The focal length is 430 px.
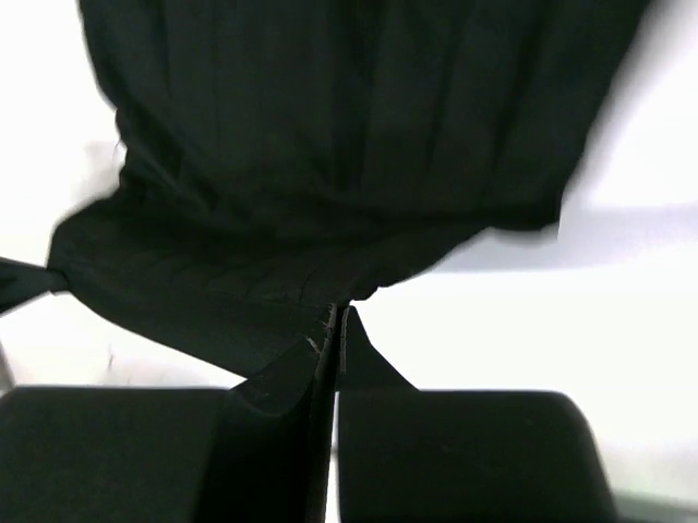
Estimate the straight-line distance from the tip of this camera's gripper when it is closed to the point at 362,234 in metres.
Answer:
0.121

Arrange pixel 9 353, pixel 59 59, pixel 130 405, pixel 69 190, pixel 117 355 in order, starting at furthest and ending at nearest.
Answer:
1. pixel 9 353
2. pixel 117 355
3. pixel 69 190
4. pixel 59 59
5. pixel 130 405

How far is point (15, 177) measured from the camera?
1.660ft

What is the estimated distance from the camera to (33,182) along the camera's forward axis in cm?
49.5

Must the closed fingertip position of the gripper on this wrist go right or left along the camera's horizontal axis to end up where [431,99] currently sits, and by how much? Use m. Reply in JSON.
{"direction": "right", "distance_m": 0.043}

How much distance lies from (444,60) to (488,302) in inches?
6.84

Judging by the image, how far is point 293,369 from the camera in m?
0.089

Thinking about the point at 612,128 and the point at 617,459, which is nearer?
the point at 612,128

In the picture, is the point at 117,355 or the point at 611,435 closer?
the point at 611,435

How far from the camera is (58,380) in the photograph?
1.979 ft

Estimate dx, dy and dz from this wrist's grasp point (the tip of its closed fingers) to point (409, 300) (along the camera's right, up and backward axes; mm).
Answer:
(46, -14, -190)

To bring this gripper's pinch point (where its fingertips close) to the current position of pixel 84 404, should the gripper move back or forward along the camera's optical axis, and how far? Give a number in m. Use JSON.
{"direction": "back", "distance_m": 0.116}

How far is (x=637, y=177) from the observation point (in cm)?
25.4

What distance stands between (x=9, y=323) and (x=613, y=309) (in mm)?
759

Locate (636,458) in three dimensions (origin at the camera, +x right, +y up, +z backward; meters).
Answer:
(0.197, -0.142, -0.301)

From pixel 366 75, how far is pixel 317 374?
0.180 meters

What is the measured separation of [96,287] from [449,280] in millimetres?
283

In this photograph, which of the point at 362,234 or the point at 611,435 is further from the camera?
the point at 611,435

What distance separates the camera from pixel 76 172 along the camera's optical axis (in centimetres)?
45.9

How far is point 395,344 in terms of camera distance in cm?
35.5

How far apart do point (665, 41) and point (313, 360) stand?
26.5cm

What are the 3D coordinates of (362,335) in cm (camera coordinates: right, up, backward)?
(0.1, -2.0, -11.1)

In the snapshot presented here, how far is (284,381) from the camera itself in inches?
3.22

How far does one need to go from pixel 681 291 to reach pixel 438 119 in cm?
18.6

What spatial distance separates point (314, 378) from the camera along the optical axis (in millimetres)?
84

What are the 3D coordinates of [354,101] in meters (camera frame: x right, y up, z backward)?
(-0.002, 0.084, -0.228)

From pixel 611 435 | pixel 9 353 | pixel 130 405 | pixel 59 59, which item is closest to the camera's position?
pixel 130 405
